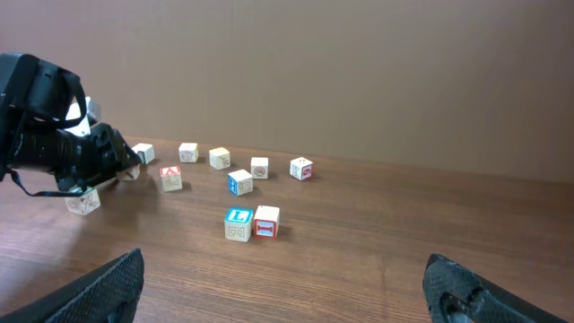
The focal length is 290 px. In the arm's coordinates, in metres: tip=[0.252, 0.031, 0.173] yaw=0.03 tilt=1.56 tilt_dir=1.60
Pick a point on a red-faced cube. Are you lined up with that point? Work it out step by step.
Red-faced cube: pixel (265, 220)
Going straight down, the gripper lands: below the image
Gap right in the image ≈ -0.016 m
Gap up in the image ≈ 0.237 m
Image right, in the arm's axes = (cos(yaw), sin(yaw)) = (cos(0.03), sin(0.03)) = (1.000, 0.030)
Image up, in the arm's axes = (-sin(yaw), cos(yaw)) = (-0.030, 1.000)
Move = gap right × image right + gap up × image up = -0.016 × (1.000, 0.030) + 0.237 × (-0.030, 1.000) = (-0.023, 0.237) m
Target = tip + move = (0.252, 0.031) + (-0.023, 0.237) = (0.229, 0.268) m
Length of the move = √((-0.023)² + 0.237²) = 0.238 m
Lined up (within 0.02 m)? 0.238 ≥ 0.02, so no
